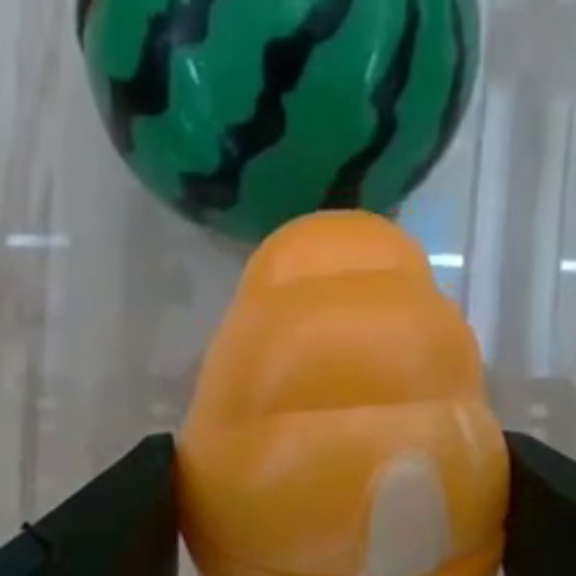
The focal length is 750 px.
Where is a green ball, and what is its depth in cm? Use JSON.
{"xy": [277, 29], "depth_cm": 9.3}
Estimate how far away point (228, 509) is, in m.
0.09
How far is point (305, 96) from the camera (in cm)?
9.6
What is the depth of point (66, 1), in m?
0.16
